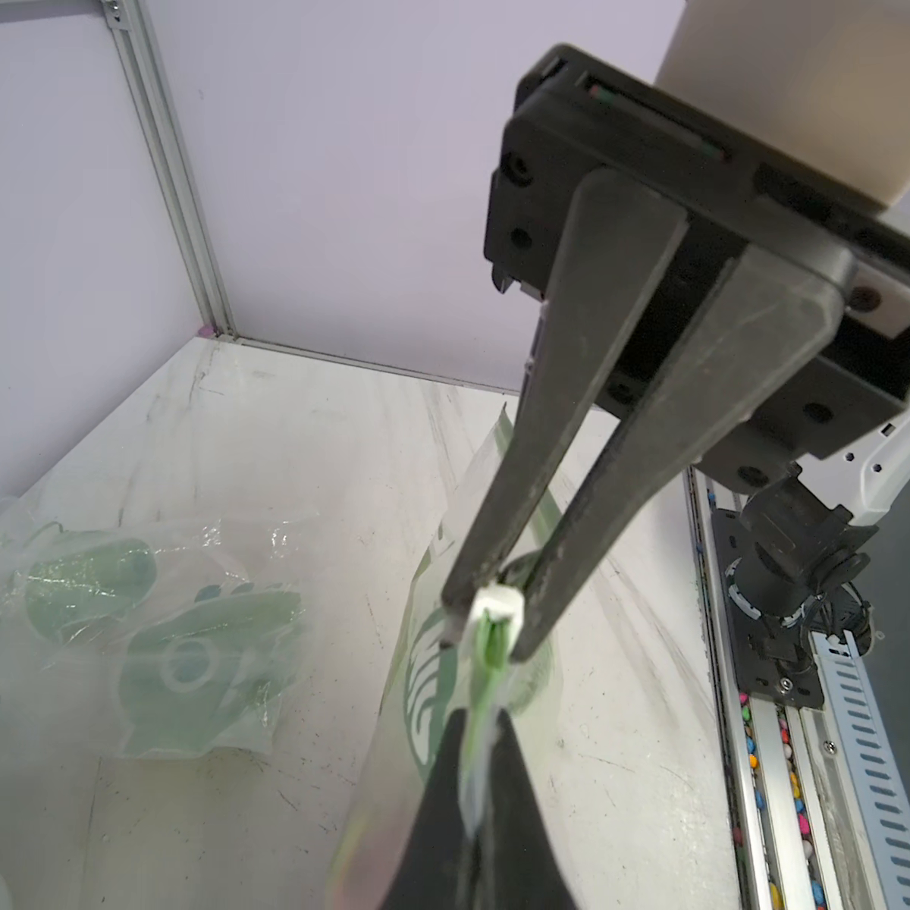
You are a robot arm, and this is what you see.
The white slider at 497,609 lies roughly 0.024 m from the fingertips.
